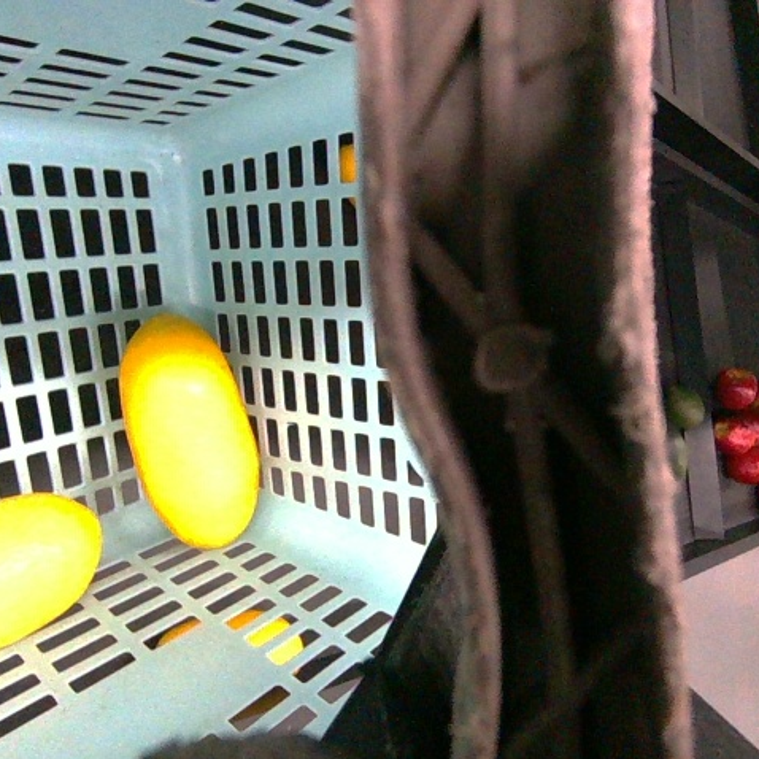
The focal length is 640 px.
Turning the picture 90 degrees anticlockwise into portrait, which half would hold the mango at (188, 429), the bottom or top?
bottom

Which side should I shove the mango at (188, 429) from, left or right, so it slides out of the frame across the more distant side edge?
left

